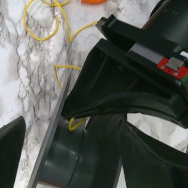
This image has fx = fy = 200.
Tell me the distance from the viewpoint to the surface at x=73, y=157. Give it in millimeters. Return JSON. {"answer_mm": 217}
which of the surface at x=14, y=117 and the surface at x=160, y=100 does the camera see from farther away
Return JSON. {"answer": "surface at x=14, y=117"}
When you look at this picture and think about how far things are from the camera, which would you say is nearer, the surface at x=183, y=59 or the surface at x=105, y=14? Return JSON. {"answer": "surface at x=183, y=59"}
